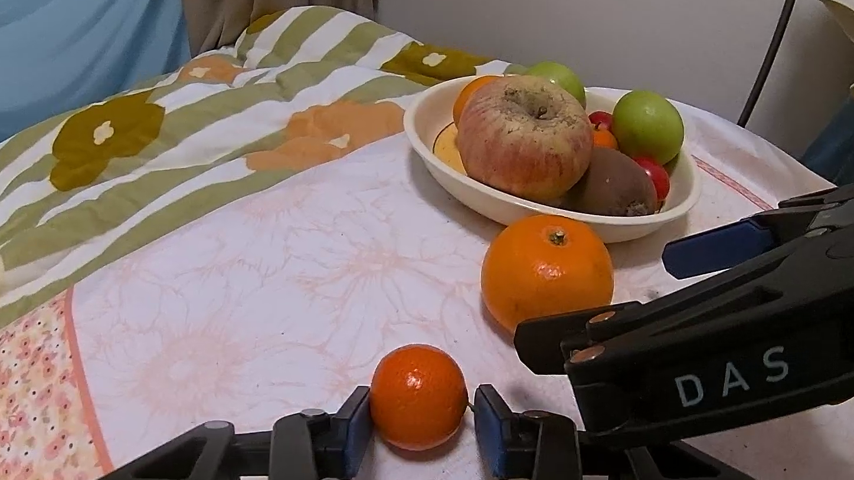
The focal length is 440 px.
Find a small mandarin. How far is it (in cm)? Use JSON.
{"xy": [418, 397], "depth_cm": 13.4}
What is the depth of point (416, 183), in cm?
26.8
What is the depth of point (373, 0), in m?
1.229
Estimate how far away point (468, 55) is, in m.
0.845
